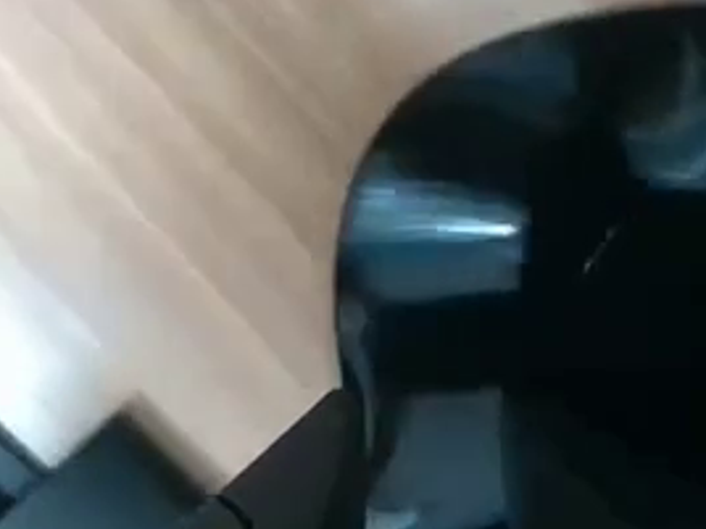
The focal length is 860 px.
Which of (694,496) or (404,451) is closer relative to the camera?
(694,496)

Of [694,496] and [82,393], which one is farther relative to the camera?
[82,393]

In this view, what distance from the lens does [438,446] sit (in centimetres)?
11.3

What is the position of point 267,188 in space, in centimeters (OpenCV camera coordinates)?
(-1.1, -0.9, 10.7)

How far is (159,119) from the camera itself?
4.19 inches

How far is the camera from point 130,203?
111mm

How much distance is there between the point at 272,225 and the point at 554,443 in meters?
0.044

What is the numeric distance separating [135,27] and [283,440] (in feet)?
0.172

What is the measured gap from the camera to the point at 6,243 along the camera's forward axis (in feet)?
0.383

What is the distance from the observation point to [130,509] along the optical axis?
0.393ft

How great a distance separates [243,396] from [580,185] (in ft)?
0.174

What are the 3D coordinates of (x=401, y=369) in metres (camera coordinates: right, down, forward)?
(0.006, 0.014, 0.111)

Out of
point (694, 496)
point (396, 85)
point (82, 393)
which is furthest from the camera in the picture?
point (82, 393)

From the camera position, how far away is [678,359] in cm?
10.3

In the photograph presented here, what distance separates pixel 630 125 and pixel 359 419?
0.149 feet

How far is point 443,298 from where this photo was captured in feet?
0.352

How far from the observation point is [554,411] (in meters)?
0.099

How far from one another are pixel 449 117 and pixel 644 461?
4.4 cm

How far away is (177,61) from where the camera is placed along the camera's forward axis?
4.08 inches

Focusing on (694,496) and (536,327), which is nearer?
(694,496)

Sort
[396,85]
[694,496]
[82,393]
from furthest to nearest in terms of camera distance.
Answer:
[82,393], [396,85], [694,496]

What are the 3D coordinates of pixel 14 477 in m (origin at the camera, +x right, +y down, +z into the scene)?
(-0.051, 0.032, 0.128)
